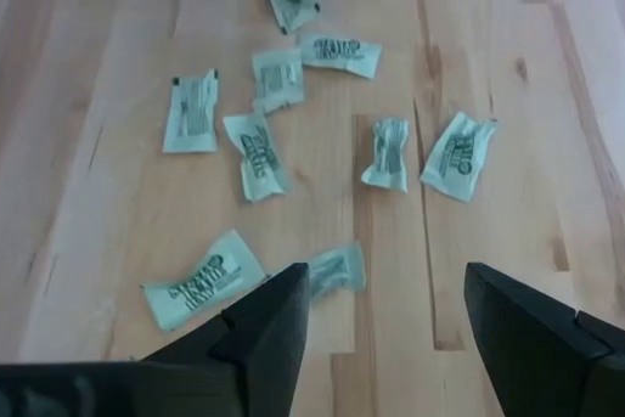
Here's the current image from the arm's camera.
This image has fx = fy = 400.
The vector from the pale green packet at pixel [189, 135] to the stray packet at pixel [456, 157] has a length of 17.4 cm.
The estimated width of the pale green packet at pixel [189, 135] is 3.1 cm.
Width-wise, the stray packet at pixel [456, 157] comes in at 3.3 cm.
